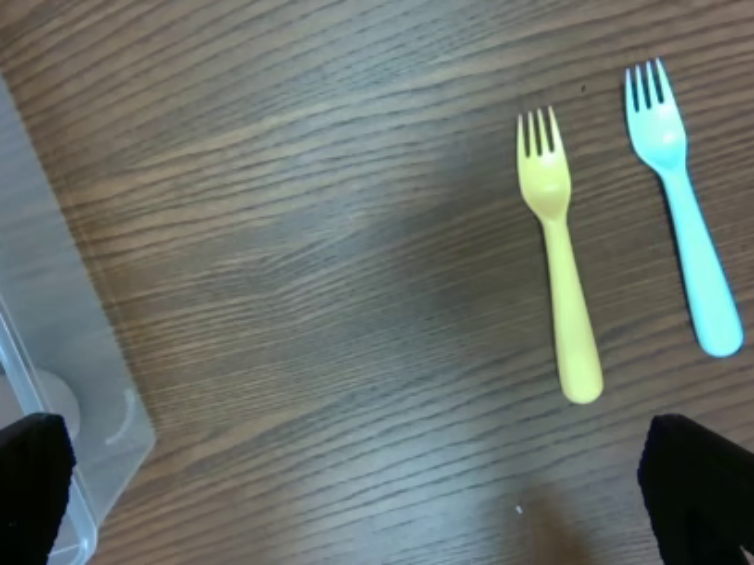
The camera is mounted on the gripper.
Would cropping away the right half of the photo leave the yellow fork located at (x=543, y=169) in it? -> no
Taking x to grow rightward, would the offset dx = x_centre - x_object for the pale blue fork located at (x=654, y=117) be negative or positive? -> negative
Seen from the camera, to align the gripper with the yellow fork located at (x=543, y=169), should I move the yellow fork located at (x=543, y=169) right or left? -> left
